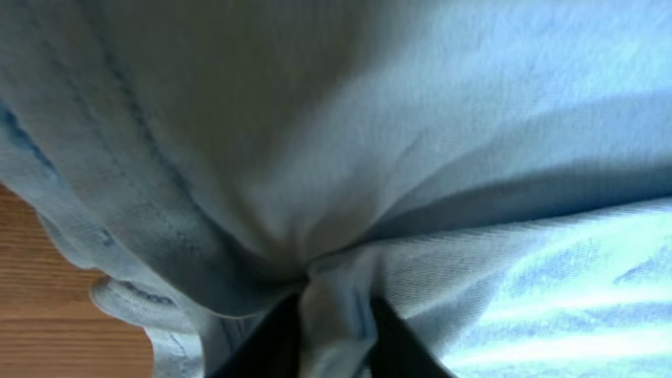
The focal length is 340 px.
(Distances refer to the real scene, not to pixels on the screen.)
pixel (81, 293) / pixel (488, 234) distance ... 14.6 centimeters
pixel (603, 324) z distance from camera ... 13.0 centimeters
pixel (81, 293) camera depth ... 12.8 centimeters
line length pixel (603, 324) to pixel (38, 266) ... 20.8 centimeters
Euclidean distance pixel (256, 27) to pixel (161, 299) ... 9.9 centimeters
depth of pixel (161, 299) ... 11.9 centimeters
camera-to-pixel (488, 234) distance ... 9.5 centimeters
pixel (236, 48) vs pixel (38, 266) nearer ... pixel (236, 48)
